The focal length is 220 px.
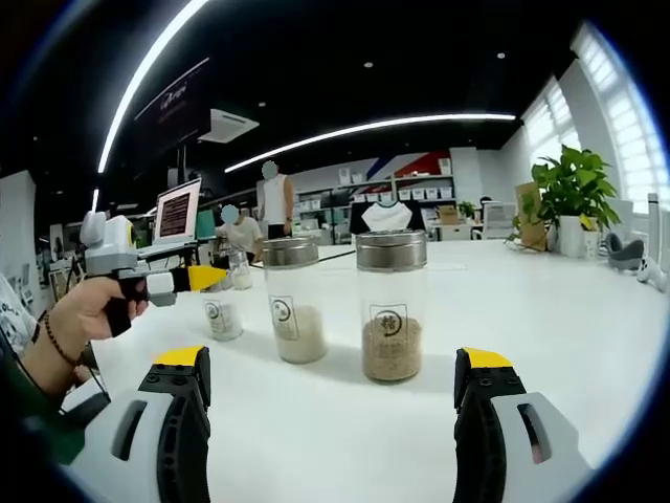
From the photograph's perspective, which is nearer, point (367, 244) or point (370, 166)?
point (367, 244)

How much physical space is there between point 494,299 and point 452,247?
582mm

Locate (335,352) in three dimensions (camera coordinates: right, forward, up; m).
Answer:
(0.003, 0.212, -0.105)

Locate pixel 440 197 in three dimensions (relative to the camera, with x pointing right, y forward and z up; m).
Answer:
(2.319, 4.285, 1.167)

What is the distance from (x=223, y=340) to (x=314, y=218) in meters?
5.339

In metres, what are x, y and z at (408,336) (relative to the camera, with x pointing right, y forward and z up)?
(0.055, 0.145, -0.062)

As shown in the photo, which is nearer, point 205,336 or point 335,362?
point 335,362

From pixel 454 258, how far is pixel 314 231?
3732 mm

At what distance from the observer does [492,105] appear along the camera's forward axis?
228.5 cm

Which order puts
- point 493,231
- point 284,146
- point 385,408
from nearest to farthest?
point 385,408 < point 493,231 < point 284,146

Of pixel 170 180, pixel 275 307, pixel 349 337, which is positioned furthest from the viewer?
pixel 170 180

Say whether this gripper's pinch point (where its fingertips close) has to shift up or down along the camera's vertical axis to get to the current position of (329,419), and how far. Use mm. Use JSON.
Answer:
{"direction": "down", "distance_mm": 61}

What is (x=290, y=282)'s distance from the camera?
18.6cm

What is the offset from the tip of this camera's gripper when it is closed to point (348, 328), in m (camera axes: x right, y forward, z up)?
(0.008, 0.137, -0.041)

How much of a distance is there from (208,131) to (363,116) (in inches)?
130.74

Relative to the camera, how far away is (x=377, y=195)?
4928 mm

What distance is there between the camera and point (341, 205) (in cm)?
402.4

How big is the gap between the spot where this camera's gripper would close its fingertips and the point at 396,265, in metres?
0.056

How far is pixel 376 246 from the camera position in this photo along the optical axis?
0.464 feet

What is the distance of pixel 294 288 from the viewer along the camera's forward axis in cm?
18.7

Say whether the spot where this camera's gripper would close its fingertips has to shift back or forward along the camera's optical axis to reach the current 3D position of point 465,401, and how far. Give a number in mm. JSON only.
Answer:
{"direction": "back", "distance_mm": 67}

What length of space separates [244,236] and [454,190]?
422.4 centimetres

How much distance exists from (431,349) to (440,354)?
0.040ft

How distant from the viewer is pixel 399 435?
0.321ft

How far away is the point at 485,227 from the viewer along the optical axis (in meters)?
1.913

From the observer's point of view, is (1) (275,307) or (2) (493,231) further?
(2) (493,231)

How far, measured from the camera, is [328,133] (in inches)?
133.82
